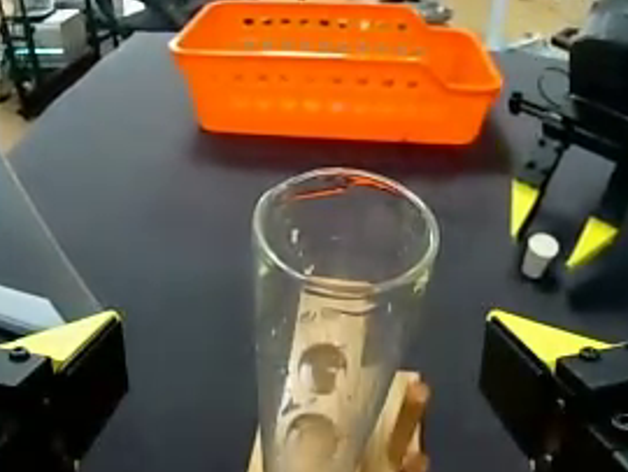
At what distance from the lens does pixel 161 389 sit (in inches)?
10.25

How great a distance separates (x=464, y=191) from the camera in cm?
39.1

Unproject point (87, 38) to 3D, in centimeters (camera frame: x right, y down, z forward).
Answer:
(-121.3, -100.8, 227.0)

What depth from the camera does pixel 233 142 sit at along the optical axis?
438 mm

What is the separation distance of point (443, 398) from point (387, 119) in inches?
9.86

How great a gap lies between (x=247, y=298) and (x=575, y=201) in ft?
0.92

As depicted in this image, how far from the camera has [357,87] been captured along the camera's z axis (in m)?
0.39

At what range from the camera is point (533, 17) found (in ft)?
10.19

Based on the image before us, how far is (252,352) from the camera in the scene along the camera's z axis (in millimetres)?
283

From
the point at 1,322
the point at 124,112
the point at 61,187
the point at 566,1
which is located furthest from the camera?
the point at 566,1

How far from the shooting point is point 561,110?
1.030ft

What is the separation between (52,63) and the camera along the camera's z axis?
7.090 feet

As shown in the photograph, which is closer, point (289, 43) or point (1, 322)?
point (1, 322)

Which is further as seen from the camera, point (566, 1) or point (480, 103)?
point (566, 1)

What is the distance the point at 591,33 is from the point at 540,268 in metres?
0.16

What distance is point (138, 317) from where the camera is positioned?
11.69 inches

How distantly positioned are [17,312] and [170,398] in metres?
0.12

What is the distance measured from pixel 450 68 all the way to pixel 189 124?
0.28m

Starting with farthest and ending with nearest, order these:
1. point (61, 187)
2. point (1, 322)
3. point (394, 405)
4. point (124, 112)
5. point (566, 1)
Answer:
1. point (566, 1)
2. point (124, 112)
3. point (61, 187)
4. point (1, 322)
5. point (394, 405)

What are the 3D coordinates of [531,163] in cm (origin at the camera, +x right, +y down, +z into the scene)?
(15.9, -4.7, 33.3)

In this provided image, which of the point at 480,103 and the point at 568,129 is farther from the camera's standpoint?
the point at 480,103

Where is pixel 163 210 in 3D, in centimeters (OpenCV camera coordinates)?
(-11.6, -1.7, 37.1)

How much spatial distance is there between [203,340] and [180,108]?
28.6 centimetres
